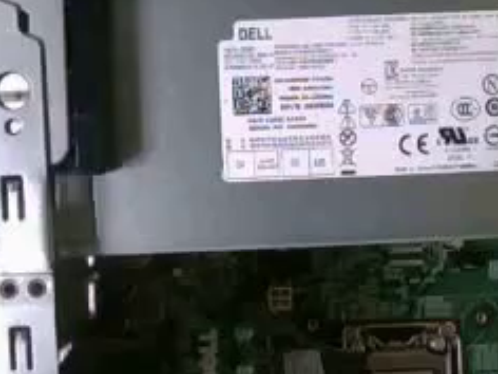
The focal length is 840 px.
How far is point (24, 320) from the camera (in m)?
0.210
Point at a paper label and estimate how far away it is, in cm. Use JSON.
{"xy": [326, 96], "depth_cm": 22.3}
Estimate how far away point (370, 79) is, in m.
0.223
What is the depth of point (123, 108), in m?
0.222
